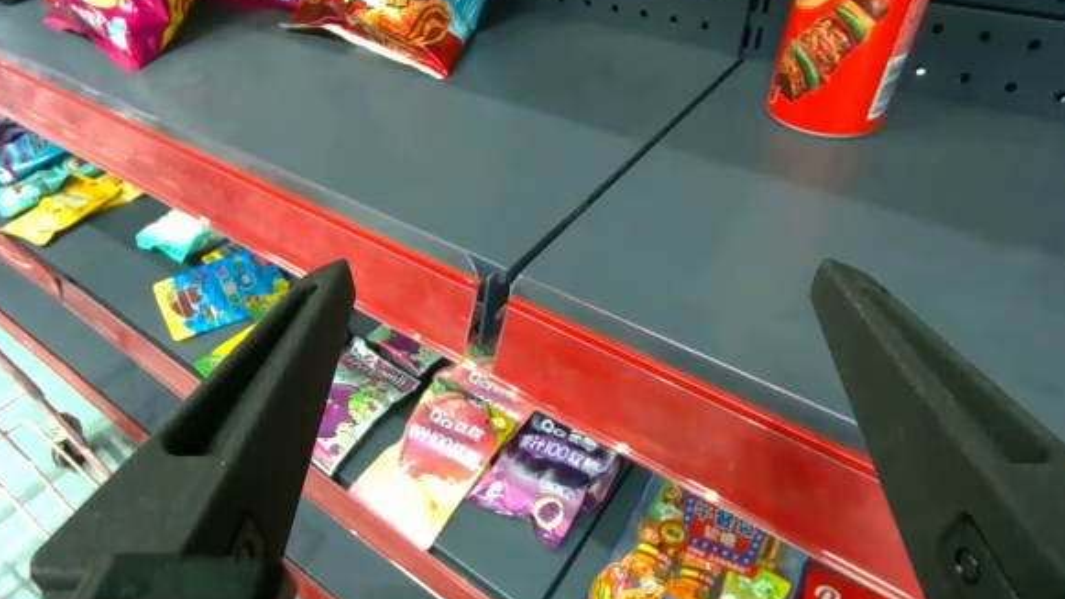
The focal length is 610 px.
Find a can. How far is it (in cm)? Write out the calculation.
Pixel: (858, 10)
Endpoints: (786, 30), (907, 61)
Size in pixels = √((907 - 786)² + (61 - 30)²) = 125 px
Real size ≈ 6.4 cm
Depth = focal length · real size / size in pixels = 610 · 6.4 / 125 = 31.2 cm
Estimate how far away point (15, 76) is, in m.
0.448
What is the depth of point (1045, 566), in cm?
6.7
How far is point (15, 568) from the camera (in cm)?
113.6
